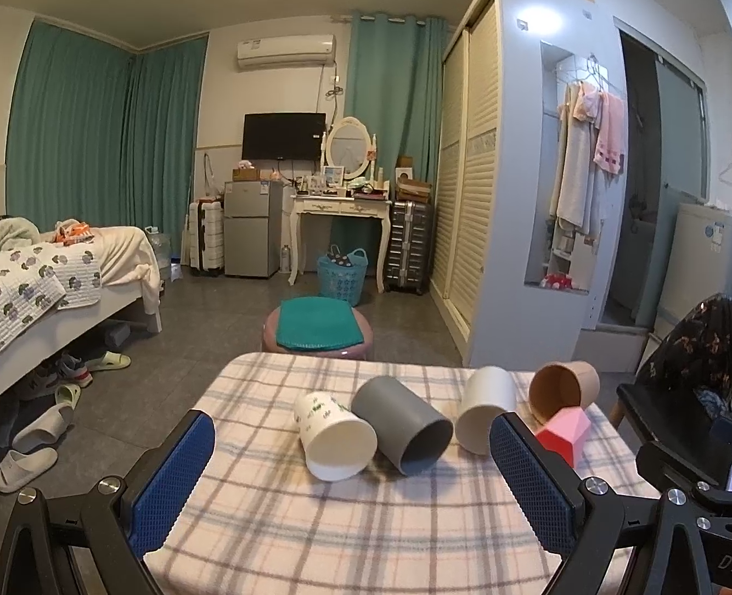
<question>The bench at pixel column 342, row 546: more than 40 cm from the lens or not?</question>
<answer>no</answer>
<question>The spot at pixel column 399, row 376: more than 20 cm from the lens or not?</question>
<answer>yes</answer>
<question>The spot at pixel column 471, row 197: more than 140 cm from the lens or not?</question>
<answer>yes</answer>
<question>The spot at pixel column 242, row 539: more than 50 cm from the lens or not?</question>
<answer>no</answer>
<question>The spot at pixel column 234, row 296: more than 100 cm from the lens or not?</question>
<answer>yes</answer>
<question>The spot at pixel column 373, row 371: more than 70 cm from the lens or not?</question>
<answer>no</answer>
